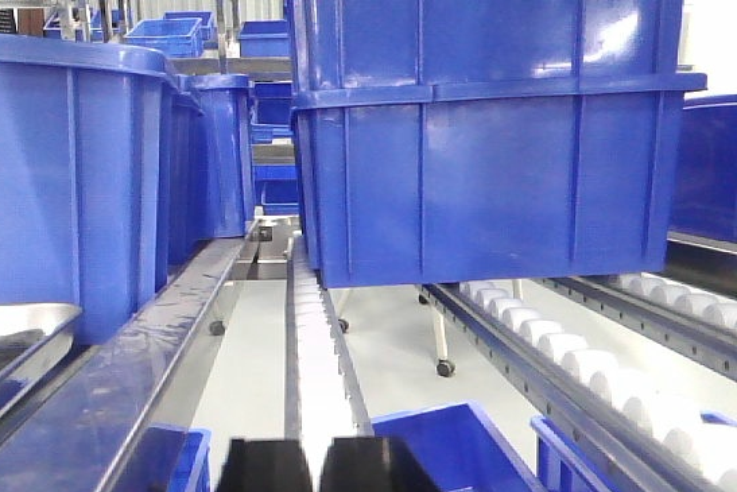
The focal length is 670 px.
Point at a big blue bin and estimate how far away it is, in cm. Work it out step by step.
Position in the image: (484, 140)
Endpoints: (298, 143), (675, 143)
Apparent size = 675 - 298 = 377 px
True size: about 34.6 cm
Depth = focal length * true size / apparent size = 670 * 34.6 / 377 = 61.5 cm
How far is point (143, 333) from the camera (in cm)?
35.1
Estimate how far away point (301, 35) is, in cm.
60.5
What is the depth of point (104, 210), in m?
0.395
